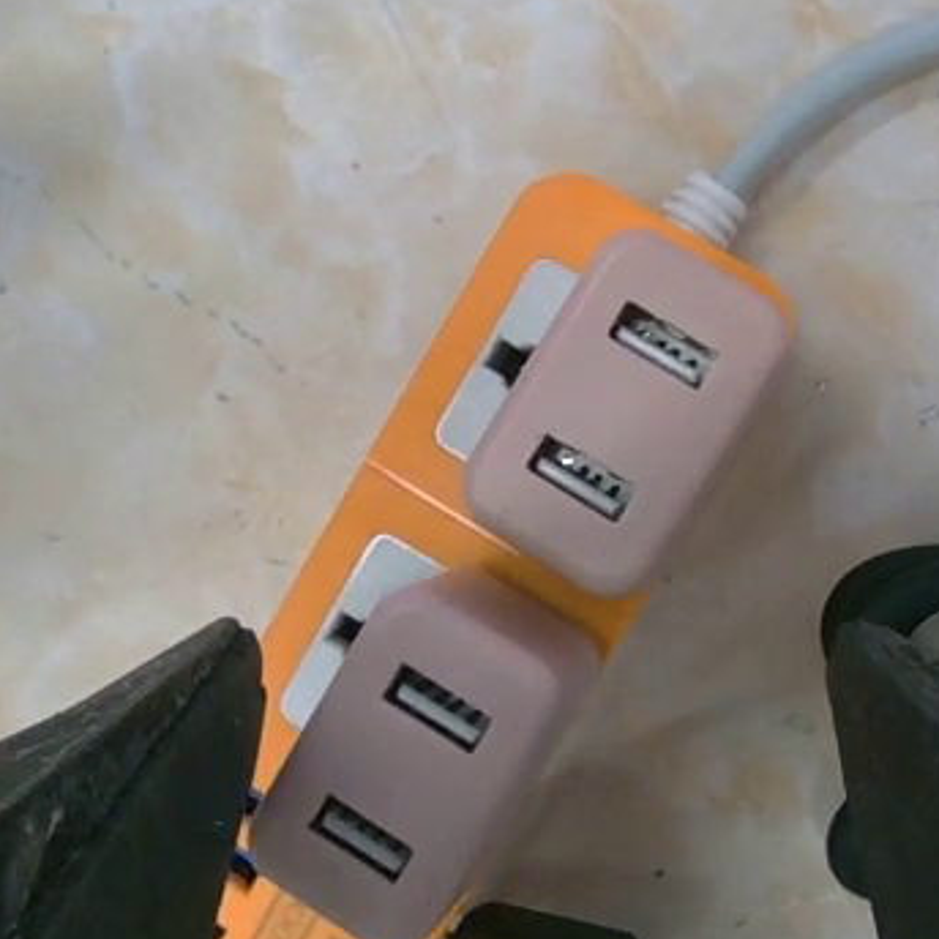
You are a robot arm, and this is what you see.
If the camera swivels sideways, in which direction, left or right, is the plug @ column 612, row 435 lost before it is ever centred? left
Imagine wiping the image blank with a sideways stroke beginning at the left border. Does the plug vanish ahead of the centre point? no
